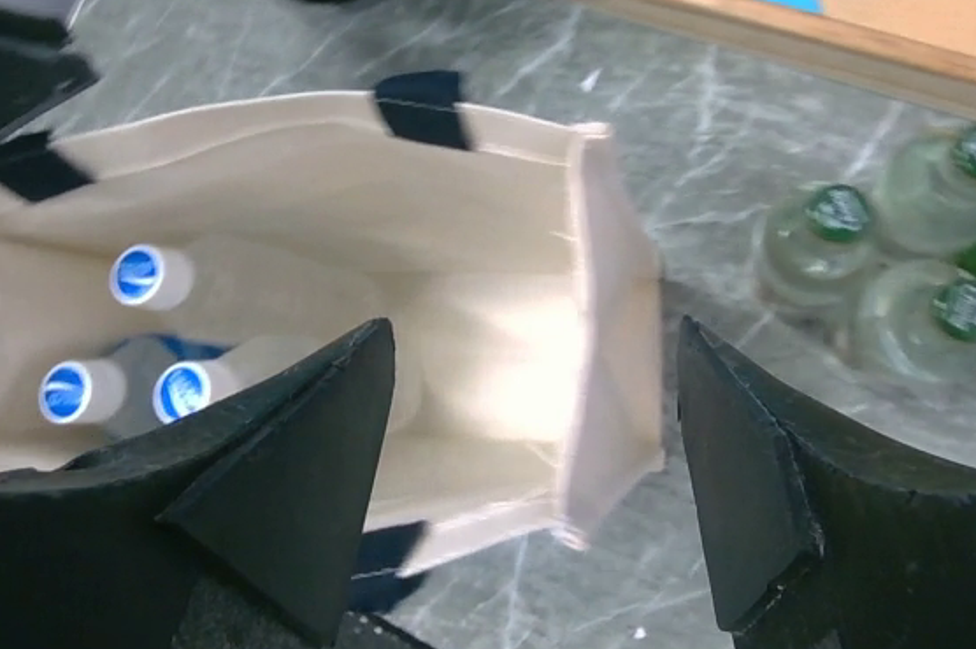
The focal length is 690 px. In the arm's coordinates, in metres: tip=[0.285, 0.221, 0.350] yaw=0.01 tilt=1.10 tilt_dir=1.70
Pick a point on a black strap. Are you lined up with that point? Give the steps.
Black strap: at (415, 104)
Where the gripper would land if lowered vertically: (606, 359)
Gap right in the image ≈ -0.070 m
Gap up in the image ≈ 0.098 m
Image right, in the arm's axes = (cos(yaw), sin(yaw)) = (cos(0.01), sin(0.01)) = (1.000, 0.010)
Image up, in the arm's axes = (-sin(yaw), cos(yaw)) = (-0.010, 1.000)
Move = gap right · image right + gap up · image up = -0.070 · (1.000, 0.010) + 0.098 · (-0.010, 1.000) = (-0.071, 0.097) m
New position = tip + move = (0.285, 0.221) + (-0.071, 0.097) = (0.214, 0.318) m
Length of the move = √((-0.071)² + 0.097²) = 0.120 m
Lined up (within 0.02 m)? 0.120 ≥ 0.02, so no
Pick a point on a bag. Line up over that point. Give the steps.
Bag: at (490, 218)
Where the gripper would land if lowered vertically: (606, 359)
Gap right in the image ≈ -0.086 m
Gap up in the image ≈ 0.088 m
Image right, in the arm's axes = (cos(yaw), sin(yaw)) = (cos(0.01), sin(0.01)) = (1.000, 0.010)
Image up, in the arm's axes = (-sin(yaw), cos(yaw)) = (-0.010, 1.000)
Move = gap right · image right + gap up · image up = -0.086 · (1.000, 0.010) + 0.088 · (-0.010, 1.000) = (-0.087, 0.087) m
New position = tip + move = (0.285, 0.221) + (-0.087, 0.087) = (0.198, 0.308) m
Length of the move = √((-0.087)² + 0.087²) = 0.123 m
Already lined up (within 0.02 m)? 0.123 ≥ 0.02, so no
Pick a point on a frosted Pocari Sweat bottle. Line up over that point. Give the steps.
Frosted Pocari Sweat bottle: at (95, 390)
Where the gripper would land if lowered vertically: (606, 359)
Gap right in the image ≈ -0.257 m
Gap up in the image ≈ -0.010 m
Image right, in the arm's axes = (cos(yaw), sin(yaw)) = (cos(0.01), sin(0.01)) = (1.000, 0.010)
Image up, in the arm's axes = (-sin(yaw), cos(yaw)) = (-0.010, 1.000)
Move = gap right · image right + gap up · image up = -0.257 · (1.000, 0.010) + (-0.010) · (-0.010, 1.000) = (-0.257, -0.013) m
New position = tip + move = (0.285, 0.221) + (-0.257, -0.013) = (0.028, 0.208) m
Length of the move = √((-0.257)² + (-0.013)²) = 0.257 m
Already lined up (within 0.02 m)? 0.257 ≥ 0.02, so no
